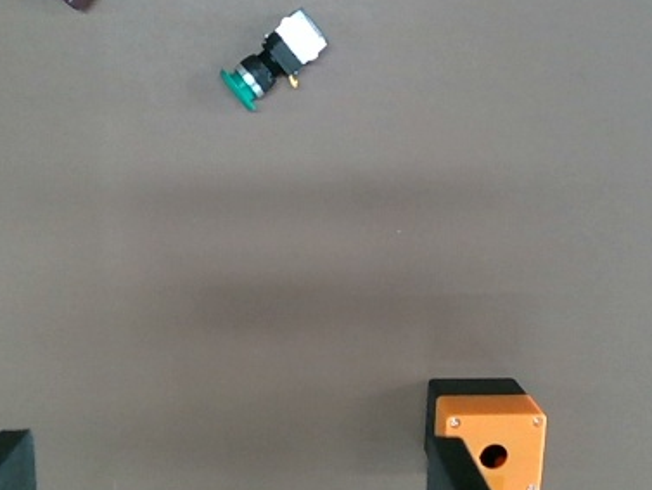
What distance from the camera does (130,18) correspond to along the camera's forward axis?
48.6 cm

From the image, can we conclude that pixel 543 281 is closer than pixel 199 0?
No

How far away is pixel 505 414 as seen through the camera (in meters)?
0.531

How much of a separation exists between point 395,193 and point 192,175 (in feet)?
0.528

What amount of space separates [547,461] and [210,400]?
29.9 centimetres

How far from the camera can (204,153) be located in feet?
1.696

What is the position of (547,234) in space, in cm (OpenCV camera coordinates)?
(17.8, -0.9, 55.5)

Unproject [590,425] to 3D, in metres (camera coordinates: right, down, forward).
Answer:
(0.228, 0.155, 0.603)

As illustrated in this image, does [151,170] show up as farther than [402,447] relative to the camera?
No

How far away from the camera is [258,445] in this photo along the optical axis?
58.5 cm

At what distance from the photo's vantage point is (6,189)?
0.512 m

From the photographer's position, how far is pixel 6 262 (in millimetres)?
527

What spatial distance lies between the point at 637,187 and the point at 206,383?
15.22 inches

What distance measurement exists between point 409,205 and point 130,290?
236 mm

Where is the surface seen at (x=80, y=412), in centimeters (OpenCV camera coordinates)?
(-21.0, 14.3, 56.5)

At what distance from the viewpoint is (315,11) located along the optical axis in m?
0.495

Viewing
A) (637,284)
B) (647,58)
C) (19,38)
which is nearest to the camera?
(19,38)

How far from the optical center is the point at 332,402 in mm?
580

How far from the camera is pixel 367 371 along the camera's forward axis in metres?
0.575

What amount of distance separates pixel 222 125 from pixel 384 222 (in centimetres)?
15.0

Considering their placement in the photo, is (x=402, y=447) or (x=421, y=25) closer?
(x=421, y=25)

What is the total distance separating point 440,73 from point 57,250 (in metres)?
0.333

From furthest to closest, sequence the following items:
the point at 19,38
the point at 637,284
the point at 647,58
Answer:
the point at 637,284
the point at 647,58
the point at 19,38
